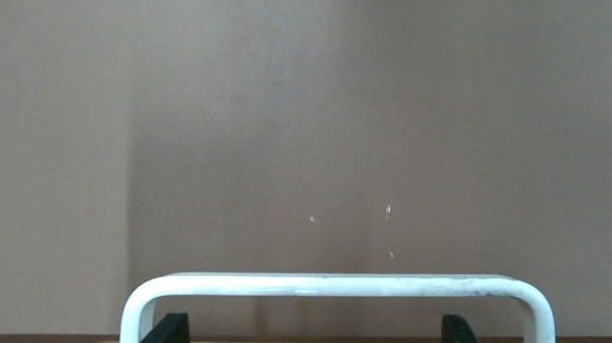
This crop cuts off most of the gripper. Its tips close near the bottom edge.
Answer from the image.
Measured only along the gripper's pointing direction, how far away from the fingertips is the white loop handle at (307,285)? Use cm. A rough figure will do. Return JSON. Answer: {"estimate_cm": 2}
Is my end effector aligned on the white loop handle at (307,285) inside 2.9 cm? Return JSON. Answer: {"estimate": true}
